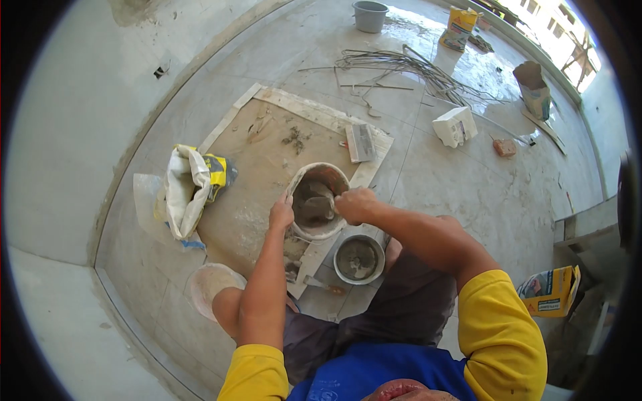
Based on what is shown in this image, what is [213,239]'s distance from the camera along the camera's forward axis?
0.804 meters

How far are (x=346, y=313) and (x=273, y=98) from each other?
108.0 centimetres

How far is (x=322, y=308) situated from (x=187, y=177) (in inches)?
29.46

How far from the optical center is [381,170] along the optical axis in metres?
0.876

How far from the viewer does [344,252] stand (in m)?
0.785

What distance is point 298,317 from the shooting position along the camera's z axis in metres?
0.437

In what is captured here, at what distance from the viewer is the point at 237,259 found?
31.00 inches

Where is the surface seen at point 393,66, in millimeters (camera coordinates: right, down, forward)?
(479, -896, 1086)

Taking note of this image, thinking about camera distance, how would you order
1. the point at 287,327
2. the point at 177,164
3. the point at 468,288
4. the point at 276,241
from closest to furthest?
1. the point at 468,288
2. the point at 287,327
3. the point at 276,241
4. the point at 177,164

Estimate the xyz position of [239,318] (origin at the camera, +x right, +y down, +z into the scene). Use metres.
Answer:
(-0.141, 0.202, 0.293)

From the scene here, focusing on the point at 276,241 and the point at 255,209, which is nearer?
the point at 276,241

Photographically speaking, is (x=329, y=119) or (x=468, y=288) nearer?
(x=468, y=288)

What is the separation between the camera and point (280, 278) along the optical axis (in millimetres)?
379

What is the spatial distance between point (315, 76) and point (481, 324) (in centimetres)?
130.6

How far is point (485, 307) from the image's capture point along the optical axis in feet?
0.546

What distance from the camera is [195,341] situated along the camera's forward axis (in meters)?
0.711

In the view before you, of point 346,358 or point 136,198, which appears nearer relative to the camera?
point 346,358

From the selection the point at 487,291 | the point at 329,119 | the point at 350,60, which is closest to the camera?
the point at 487,291

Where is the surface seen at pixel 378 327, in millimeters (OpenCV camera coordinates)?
(130, 289, 393)

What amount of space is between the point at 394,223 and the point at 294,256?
0.505m

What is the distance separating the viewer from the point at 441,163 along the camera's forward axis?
877 millimetres

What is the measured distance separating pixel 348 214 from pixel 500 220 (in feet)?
3.081

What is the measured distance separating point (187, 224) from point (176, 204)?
9.7 cm
